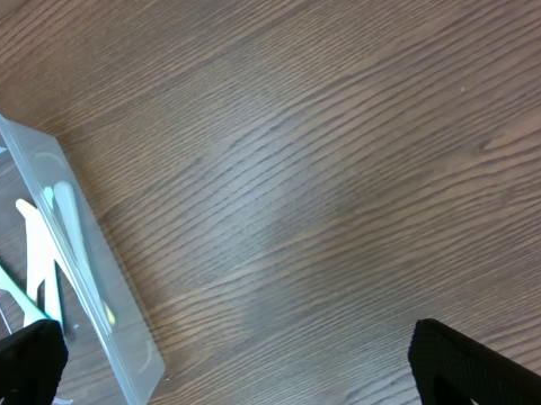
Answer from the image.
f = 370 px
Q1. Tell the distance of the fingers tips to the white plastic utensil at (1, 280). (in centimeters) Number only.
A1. 42.6

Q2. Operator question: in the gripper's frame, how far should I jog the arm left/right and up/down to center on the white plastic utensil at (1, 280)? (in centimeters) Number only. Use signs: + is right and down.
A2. (-26.9, 18.8)

